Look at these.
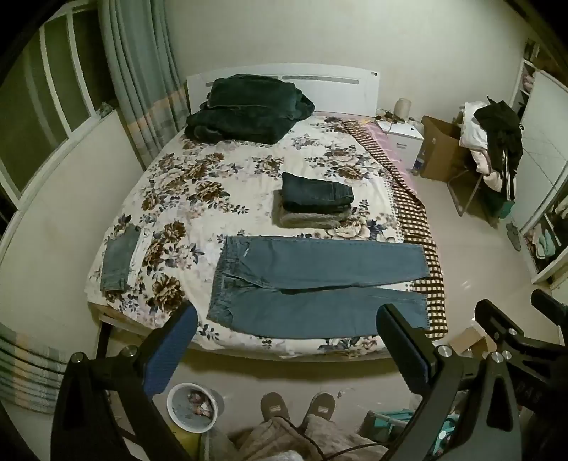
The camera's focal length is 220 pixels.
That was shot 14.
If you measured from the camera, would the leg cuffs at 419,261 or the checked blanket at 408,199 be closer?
leg cuffs
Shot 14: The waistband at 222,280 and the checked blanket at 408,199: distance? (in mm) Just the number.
979
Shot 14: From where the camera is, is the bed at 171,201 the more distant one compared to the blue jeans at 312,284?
Yes.
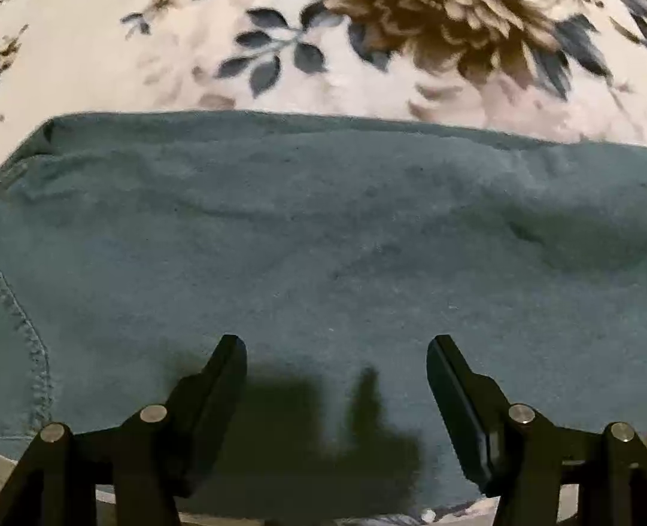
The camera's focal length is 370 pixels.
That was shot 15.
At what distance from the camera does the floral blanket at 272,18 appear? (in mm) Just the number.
205
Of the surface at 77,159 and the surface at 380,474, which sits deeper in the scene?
surface at 77,159
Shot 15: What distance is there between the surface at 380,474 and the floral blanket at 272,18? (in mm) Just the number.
291
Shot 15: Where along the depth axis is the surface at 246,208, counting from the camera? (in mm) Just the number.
198
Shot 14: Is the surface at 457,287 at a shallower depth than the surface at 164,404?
No.
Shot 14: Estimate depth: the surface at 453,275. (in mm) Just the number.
1262
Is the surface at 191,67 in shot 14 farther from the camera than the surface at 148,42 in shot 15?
Yes.
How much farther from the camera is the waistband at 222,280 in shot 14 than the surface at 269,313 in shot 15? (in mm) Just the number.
593
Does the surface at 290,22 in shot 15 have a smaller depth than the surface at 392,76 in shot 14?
Yes.
